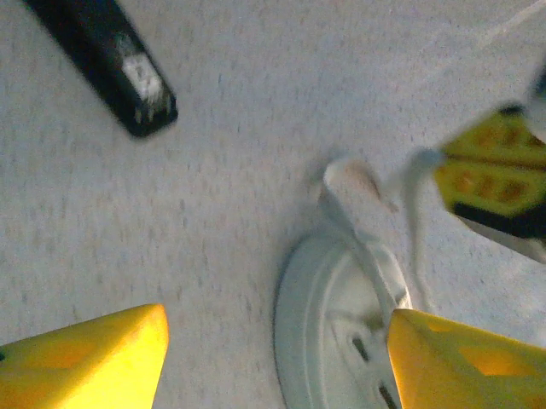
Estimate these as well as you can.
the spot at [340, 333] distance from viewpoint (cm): 20
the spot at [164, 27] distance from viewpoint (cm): 24
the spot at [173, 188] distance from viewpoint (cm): 22
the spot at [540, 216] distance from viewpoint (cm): 12
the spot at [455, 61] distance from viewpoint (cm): 40
